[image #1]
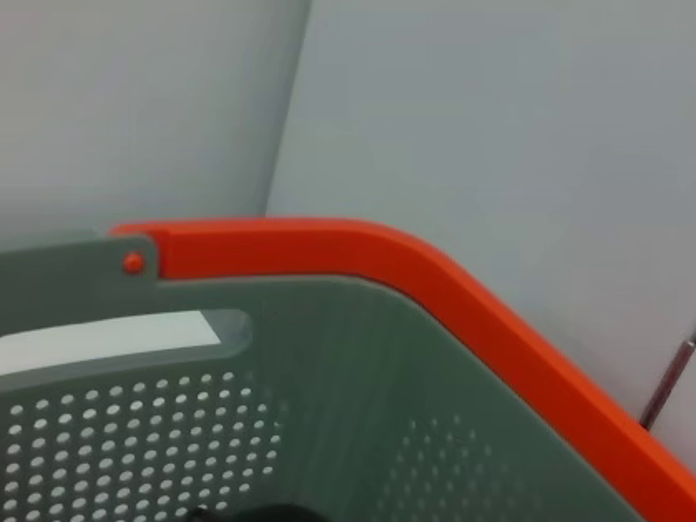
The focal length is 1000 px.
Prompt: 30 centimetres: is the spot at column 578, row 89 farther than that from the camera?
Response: Yep

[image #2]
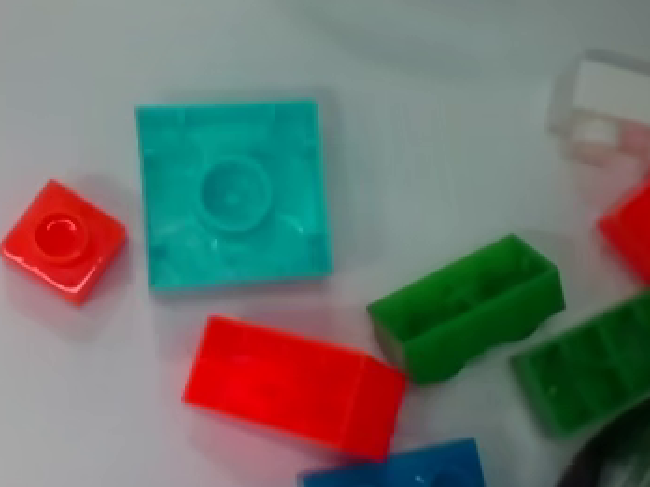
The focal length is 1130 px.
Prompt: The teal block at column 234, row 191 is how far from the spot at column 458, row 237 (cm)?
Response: 4.3

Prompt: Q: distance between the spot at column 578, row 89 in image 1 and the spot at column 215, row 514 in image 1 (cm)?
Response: 25.4

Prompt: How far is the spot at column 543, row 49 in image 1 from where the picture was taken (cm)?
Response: 45.8

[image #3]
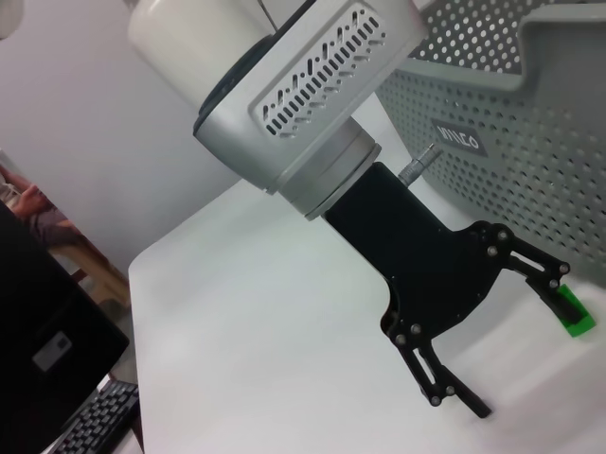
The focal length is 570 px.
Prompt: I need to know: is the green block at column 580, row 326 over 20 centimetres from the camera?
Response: Yep

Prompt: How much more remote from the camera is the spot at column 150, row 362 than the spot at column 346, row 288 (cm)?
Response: 8.0

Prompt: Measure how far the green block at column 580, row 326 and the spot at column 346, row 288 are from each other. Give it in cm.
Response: 19.7

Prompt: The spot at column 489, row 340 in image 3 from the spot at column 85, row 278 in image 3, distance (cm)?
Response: 242.3

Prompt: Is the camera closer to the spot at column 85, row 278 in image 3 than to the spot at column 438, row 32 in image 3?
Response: Nope

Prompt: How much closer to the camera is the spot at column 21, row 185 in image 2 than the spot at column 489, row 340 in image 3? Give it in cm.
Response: 16.8

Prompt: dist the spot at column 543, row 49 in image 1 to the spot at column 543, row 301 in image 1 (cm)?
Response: 11.4

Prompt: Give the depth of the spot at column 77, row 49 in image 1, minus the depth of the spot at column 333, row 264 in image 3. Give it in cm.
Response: 14.6

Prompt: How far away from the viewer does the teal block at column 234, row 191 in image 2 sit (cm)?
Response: 19.6

